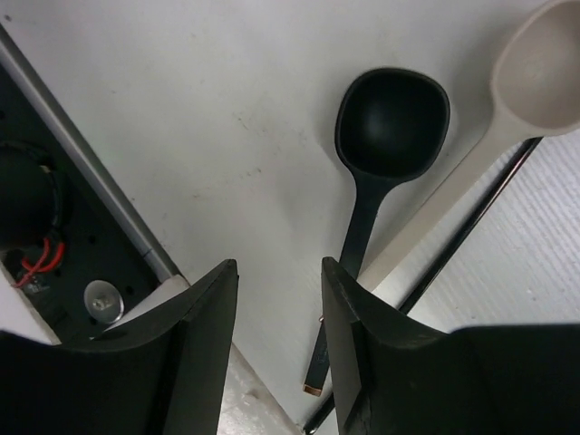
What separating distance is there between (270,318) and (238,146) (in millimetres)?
100

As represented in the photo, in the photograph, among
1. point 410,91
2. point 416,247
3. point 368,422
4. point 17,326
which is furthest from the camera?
point 17,326

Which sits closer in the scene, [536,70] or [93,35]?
[536,70]

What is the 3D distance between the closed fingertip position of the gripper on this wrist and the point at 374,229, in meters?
0.061

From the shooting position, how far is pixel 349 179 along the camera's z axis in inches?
7.18

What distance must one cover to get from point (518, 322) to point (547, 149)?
0.083 meters

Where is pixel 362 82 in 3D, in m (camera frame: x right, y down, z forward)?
(0.030, -0.059, 0.151)

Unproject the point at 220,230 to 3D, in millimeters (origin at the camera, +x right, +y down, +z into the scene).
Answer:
(-41, 6, 207)

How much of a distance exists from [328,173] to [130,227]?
0.127m

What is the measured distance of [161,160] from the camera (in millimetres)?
209

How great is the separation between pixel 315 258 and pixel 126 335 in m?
0.132

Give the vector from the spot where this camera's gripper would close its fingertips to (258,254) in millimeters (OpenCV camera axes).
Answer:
(-13, 0, 54)

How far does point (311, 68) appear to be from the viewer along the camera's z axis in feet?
0.581

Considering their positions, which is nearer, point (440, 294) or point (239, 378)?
point (440, 294)

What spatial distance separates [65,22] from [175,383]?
0.232 meters

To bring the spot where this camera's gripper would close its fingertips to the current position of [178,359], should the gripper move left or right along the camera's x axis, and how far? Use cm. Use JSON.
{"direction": "left", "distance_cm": 1.7}

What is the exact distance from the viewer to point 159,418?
6.5cm

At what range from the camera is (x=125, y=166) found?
0.707 ft

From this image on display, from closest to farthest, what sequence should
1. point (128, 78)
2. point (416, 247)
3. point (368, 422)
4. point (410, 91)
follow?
1. point (368, 422)
2. point (410, 91)
3. point (416, 247)
4. point (128, 78)

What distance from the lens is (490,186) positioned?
166 millimetres

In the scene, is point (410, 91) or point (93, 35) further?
point (93, 35)

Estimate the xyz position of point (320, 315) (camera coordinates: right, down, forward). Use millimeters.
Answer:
(16, 54, 201)

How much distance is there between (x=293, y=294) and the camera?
0.664 ft

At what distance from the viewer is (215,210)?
206mm

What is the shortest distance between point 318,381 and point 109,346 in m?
0.166

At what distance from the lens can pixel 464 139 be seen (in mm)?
165

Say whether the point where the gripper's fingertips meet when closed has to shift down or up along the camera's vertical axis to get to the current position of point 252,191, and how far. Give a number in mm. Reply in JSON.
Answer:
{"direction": "up", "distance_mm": 35}
